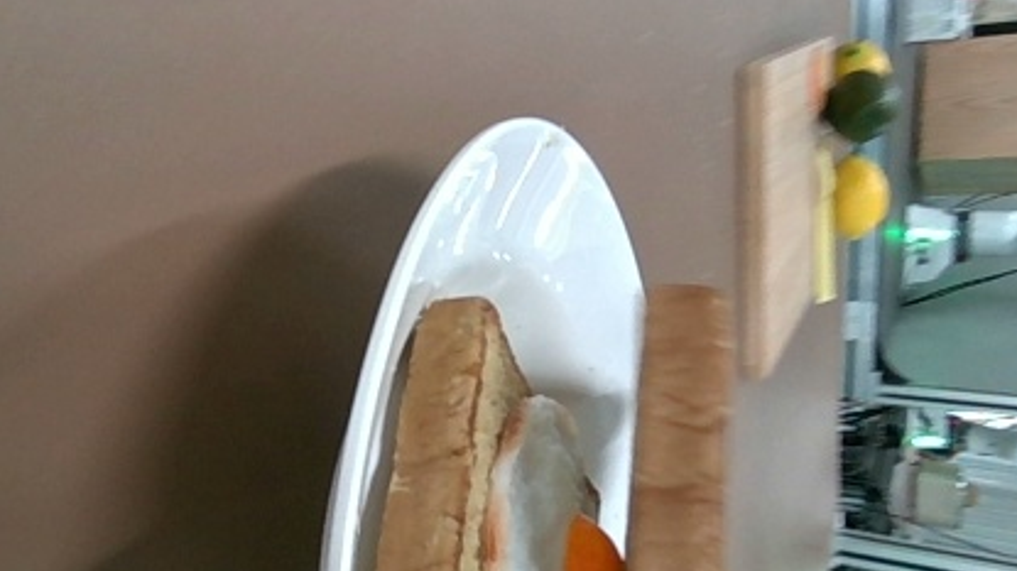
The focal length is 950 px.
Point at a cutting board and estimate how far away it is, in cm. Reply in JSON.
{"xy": [778, 86], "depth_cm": 72.1}
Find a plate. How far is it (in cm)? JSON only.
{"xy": [518, 226], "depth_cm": 23.3}
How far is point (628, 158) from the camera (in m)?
0.463
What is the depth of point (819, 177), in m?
0.912
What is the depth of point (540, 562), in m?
0.192
